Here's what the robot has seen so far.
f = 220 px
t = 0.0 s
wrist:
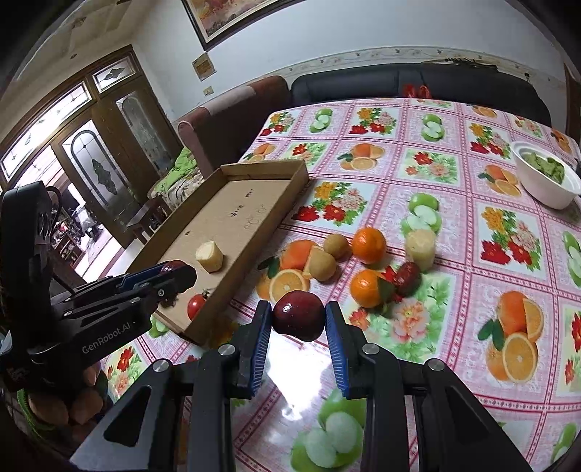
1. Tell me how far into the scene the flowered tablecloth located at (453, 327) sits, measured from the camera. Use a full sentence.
In this image, the depth of the flowered tablecloth located at (453, 327) is roughly 5.8 inches.
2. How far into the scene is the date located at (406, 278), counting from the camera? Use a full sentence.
Looking through the camera, the date located at (406, 278) is about 7.1 inches away.
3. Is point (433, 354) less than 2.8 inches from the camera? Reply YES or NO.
NO
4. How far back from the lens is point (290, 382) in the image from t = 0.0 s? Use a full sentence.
Judging by eye, point (290, 382) in the image from t = 0.0 s is 6.5 inches from the camera.
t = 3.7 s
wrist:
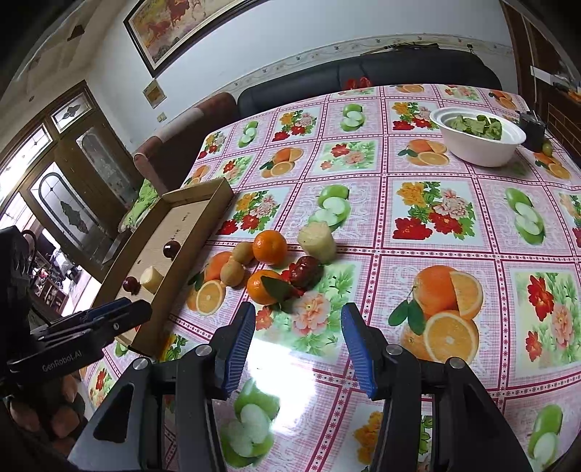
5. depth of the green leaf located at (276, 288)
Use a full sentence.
The green leaf located at (276, 288) lies at roughly 7.4 inches from the camera.
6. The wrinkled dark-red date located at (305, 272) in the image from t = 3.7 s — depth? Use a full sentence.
Judging by eye, the wrinkled dark-red date located at (305, 272) in the image from t = 3.7 s is 7.9 inches from the camera.
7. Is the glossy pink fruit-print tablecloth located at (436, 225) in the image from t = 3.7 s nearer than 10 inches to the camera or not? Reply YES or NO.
YES
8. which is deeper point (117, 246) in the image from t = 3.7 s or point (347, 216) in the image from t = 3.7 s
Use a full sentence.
Between point (117, 246) in the image from t = 3.7 s and point (347, 216) in the image from t = 3.7 s, the more distant from the lens is point (117, 246) in the image from t = 3.7 s.
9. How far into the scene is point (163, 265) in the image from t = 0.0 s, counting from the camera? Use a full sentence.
Seen from the camera, point (163, 265) in the image from t = 0.0 s lies at a depth of 6.8 inches.
